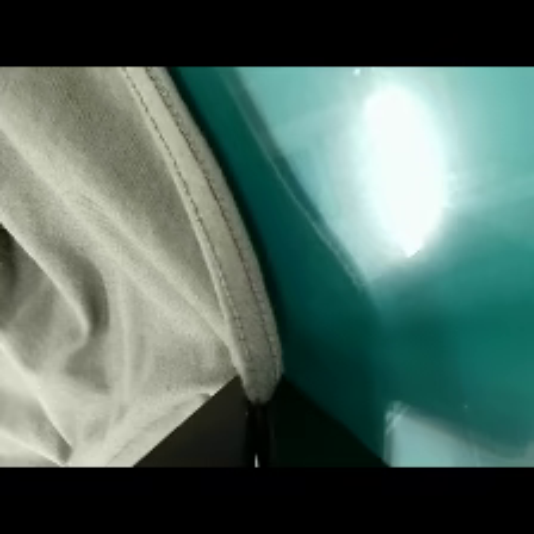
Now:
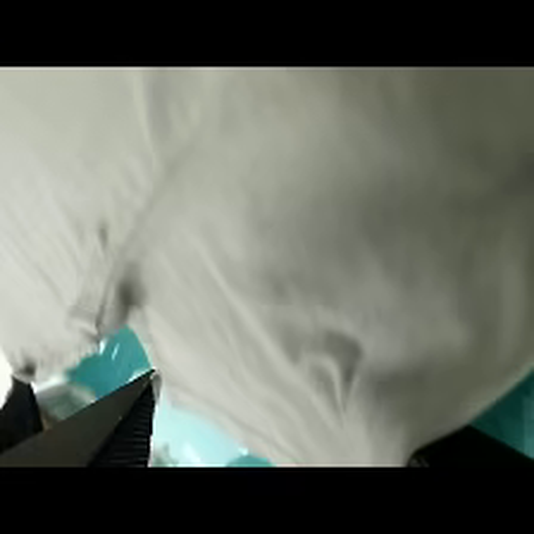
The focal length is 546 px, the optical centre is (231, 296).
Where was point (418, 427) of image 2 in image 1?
on the gripper
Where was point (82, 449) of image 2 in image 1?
on the gripper
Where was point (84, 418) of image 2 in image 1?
on the gripper
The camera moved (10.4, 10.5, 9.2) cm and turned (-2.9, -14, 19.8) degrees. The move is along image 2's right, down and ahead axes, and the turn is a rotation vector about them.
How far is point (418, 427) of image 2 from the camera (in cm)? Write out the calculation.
In image 1: it moves with the camera, so can't triangulate
Estimated depth: about 12.2 cm
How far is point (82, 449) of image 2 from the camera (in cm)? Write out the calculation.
In image 1: it moves with the camera, so can't triangulate
Estimated depth: about 11.3 cm
